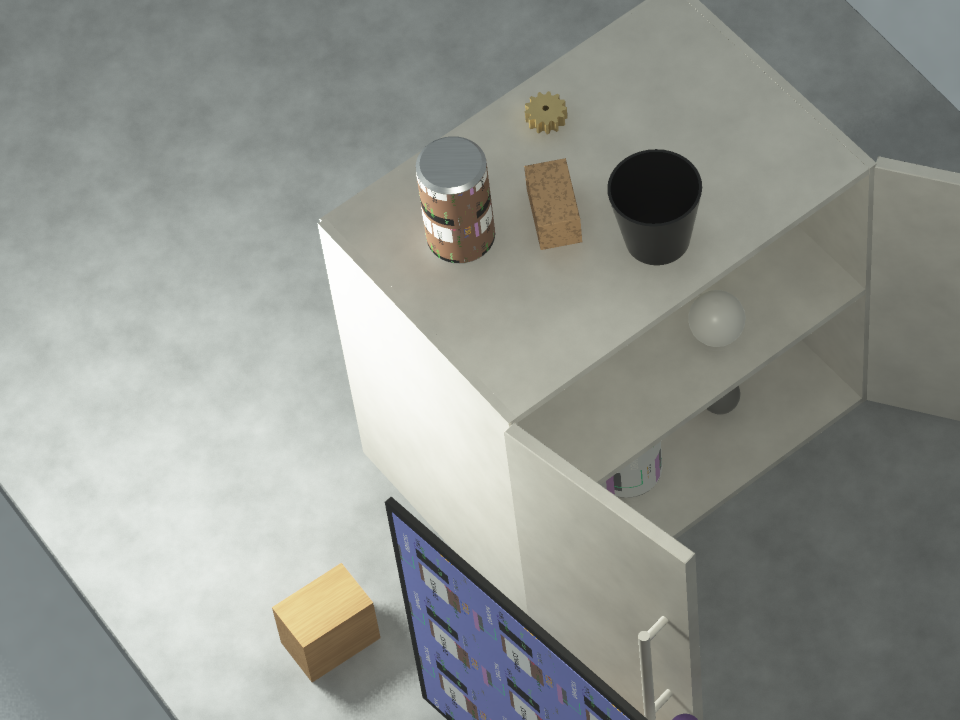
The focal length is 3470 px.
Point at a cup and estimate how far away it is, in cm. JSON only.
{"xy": [655, 204], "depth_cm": 330.8}
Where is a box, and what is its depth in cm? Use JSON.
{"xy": [553, 204], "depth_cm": 328.5}
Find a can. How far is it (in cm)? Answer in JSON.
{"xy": [455, 199], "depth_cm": 321.2}
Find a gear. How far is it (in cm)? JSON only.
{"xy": [546, 112], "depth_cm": 337.6}
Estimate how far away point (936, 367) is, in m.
3.59
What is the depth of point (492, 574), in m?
3.55
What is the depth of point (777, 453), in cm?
364.6
